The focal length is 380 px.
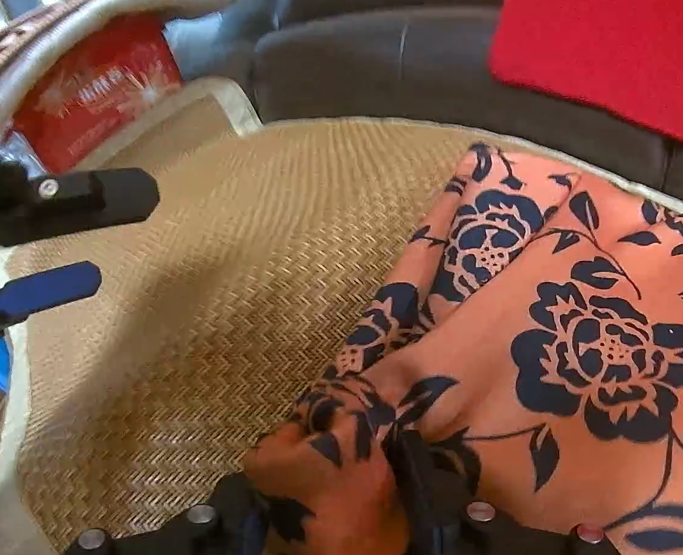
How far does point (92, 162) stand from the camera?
0.520m

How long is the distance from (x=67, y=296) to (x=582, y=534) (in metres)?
0.253

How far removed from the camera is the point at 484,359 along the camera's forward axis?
132 mm

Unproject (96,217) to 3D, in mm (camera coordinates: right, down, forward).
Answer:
(-90, -26, 117)

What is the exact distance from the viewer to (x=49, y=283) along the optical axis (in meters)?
0.170

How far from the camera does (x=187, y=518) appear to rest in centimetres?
6.6

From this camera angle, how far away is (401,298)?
166 mm

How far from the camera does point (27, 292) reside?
158mm

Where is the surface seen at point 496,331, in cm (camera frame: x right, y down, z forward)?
(6.1, 2.0, 13.7)

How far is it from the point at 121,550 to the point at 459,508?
77 mm

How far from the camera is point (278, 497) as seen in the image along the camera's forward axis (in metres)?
0.083

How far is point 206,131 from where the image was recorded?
24.65 inches

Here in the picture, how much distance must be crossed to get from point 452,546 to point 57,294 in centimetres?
22.7

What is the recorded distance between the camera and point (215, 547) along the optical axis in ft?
0.202

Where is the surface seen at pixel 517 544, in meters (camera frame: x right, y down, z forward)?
(0.037, 0.052, 0.055)

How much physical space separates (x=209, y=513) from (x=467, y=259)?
147mm

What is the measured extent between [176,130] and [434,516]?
2.295ft

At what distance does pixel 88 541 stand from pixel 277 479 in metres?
0.052
